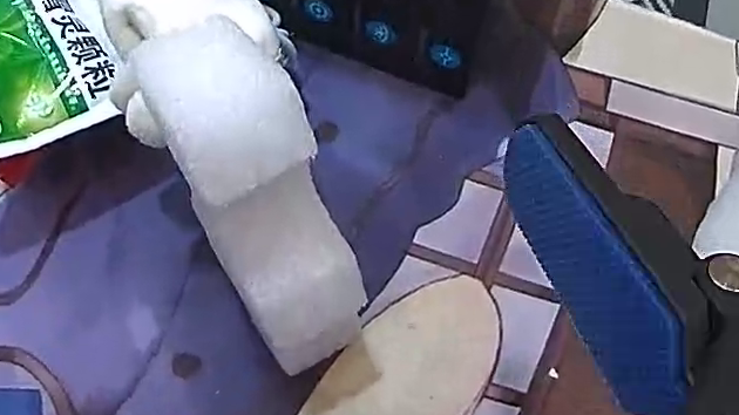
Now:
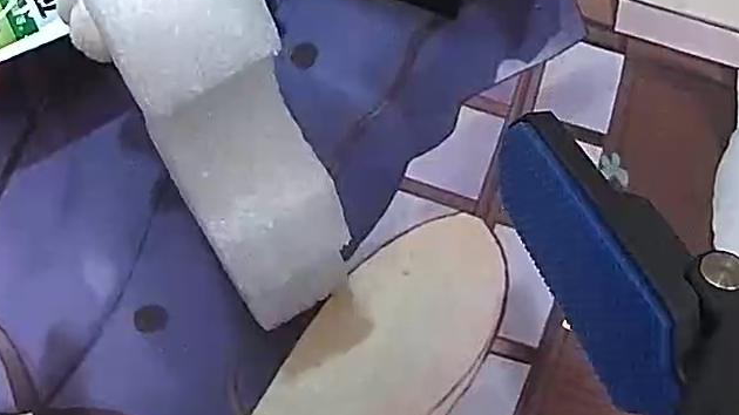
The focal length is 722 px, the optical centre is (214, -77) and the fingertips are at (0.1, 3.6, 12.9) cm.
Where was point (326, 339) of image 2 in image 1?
[341, 383]
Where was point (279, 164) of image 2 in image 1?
[313, 242]
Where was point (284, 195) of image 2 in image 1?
[316, 266]
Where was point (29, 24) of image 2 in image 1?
[81, 103]
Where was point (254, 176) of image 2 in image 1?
[292, 251]
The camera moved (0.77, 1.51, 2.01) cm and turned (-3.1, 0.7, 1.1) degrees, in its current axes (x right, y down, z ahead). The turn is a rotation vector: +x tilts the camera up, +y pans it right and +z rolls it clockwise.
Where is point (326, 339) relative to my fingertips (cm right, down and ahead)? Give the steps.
Match in image 1: (341, 383)
Lens distortion: too large to triangulate
Depth ≈ 13.9 cm
Right of the camera ≈ 2.5 cm
Down from the camera ≈ 9.2 cm
From the fingertips = (right, down, depth) − fingertips = (2.5, 9.2, 13.9) − (0.1, 3.6, 12.9) = (2.4, 5.6, 1.0) cm
Between the fingers? no
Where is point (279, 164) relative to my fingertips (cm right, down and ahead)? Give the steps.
Match in image 1: (313, 242)
Lens distortion: too large to triangulate
Depth ≈ 11.3 cm
Right of the camera ≈ 1.1 cm
Down from the camera ≈ 4.0 cm
From the fingertips = (right, down, depth) − fingertips = (1.1, 4.0, 11.3) − (0.1, 3.6, 12.9) = (1.0, 0.4, -1.6) cm
Between the fingers? yes
